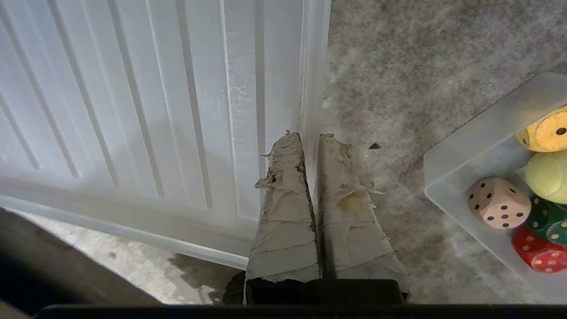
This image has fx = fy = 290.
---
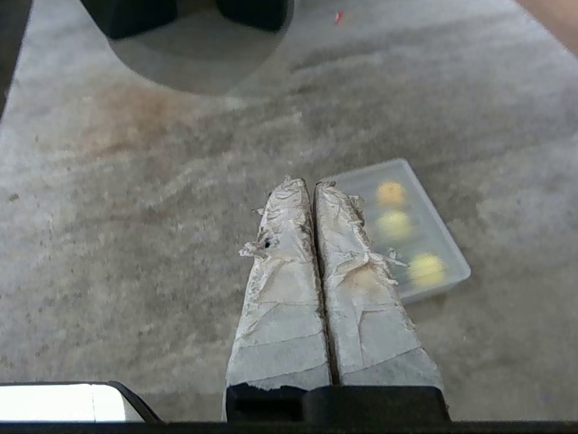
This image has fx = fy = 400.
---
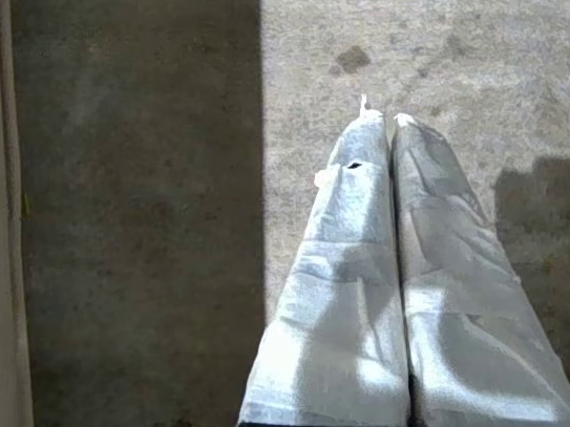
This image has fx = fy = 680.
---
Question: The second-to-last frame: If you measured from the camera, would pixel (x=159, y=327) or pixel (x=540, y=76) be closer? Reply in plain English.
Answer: In the comparison between pixel (x=159, y=327) and pixel (x=540, y=76), the closer to the camera is pixel (x=159, y=327).

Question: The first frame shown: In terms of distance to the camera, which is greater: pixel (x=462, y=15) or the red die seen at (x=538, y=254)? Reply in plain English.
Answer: Between pixel (x=462, y=15) and the red die seen at (x=538, y=254), the more distant from the lens is the red die seen at (x=538, y=254).

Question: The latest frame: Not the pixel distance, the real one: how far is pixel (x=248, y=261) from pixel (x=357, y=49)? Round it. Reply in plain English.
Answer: The segment joining pixel (x=248, y=261) and pixel (x=357, y=49) has a length of 7 in.

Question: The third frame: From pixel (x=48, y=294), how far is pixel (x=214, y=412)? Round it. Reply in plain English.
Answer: The real-world distance between pixel (x=48, y=294) and pixel (x=214, y=412) is approximately 7 in.

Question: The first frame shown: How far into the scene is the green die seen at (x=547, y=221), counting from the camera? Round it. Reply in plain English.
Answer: The green die seen at (x=547, y=221) is at a depth of 14 in.

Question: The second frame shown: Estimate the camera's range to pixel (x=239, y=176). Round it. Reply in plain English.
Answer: Pixel (x=239, y=176) is at a depth of 36 in.

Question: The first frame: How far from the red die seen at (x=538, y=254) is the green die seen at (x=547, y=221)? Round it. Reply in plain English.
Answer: From the green die seen at (x=547, y=221) to the red die seen at (x=538, y=254) it is 2 in.

